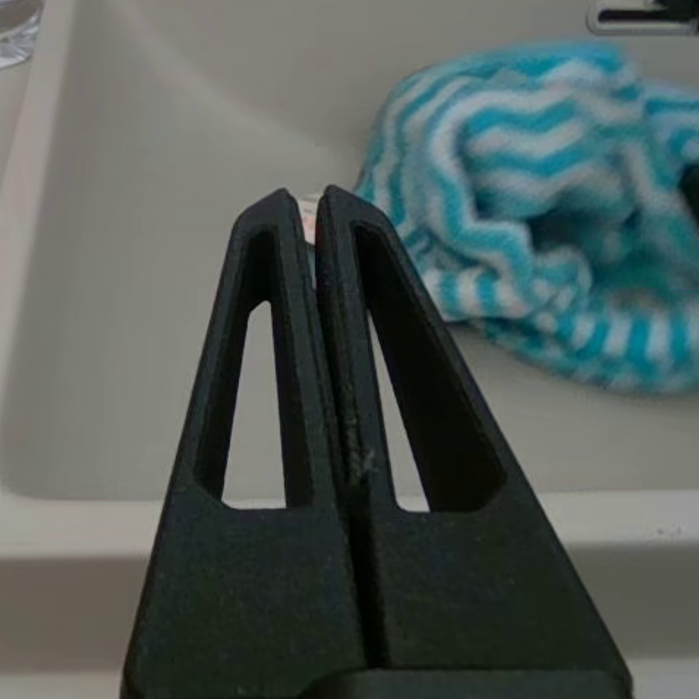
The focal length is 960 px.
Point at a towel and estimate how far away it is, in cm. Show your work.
Pixel: (544, 208)
Edge pixels: (551, 371), (687, 92)
Size in the image = √((687 − 551)² + (371 − 92)²) = 310 px
True size ≈ 12.8 cm
Distance from the camera = focal length × true size / size in the image = 960 × 12.8 / 310 = 39.6 cm
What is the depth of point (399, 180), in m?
0.40
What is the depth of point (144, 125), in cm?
45.0
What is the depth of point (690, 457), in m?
0.38
